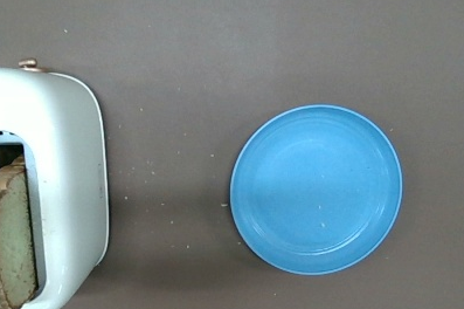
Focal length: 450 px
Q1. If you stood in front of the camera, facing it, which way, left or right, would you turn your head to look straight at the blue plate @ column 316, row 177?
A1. Left

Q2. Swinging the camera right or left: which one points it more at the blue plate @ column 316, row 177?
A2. Right

